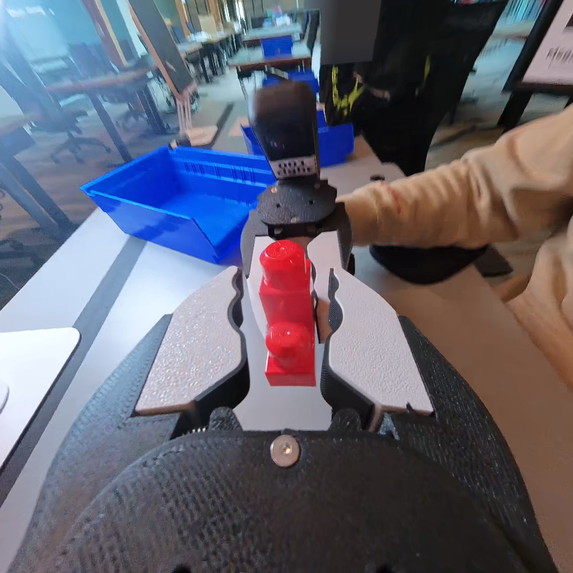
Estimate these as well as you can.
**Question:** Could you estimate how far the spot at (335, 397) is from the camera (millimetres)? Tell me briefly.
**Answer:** 73 mm.

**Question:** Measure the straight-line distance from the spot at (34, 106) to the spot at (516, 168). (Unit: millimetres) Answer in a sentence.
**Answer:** My estimate is 4299 mm.

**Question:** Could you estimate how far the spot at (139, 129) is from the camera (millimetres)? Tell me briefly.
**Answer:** Roughly 3732 mm.

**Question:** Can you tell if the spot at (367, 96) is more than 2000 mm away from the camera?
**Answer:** no

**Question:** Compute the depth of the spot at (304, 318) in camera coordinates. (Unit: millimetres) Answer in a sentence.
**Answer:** The depth is 151 mm.

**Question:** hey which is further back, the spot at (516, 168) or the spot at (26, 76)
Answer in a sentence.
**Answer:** That's the spot at (26, 76).

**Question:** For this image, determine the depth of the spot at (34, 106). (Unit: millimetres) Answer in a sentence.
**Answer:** That's 2662 mm.

